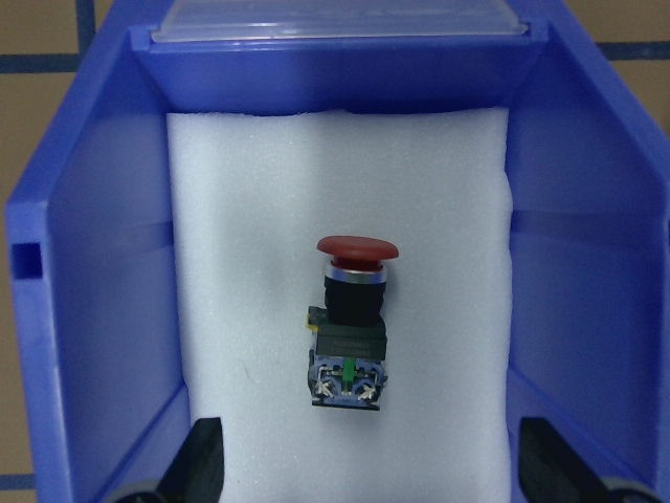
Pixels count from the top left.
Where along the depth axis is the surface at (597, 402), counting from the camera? 179 millimetres
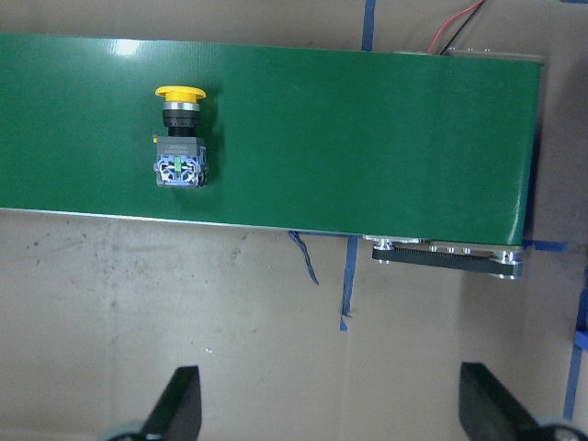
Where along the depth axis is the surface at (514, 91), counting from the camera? 343 millimetres
